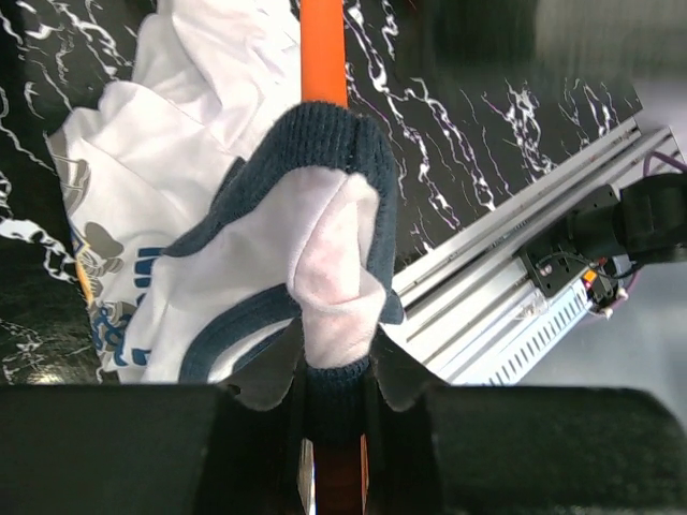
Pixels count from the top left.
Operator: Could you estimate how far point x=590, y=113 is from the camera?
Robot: 58.3 cm
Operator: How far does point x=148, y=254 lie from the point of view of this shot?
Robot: 27.0 cm
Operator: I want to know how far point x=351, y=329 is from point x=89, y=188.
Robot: 22.6 cm
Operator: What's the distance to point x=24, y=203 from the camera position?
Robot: 29.3 cm
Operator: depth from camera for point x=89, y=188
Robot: 24.5 cm
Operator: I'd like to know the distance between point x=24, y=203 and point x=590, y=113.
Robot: 66.5 cm
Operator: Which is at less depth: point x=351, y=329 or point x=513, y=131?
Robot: Point x=351, y=329
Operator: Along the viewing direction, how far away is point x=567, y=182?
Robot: 54.2 cm
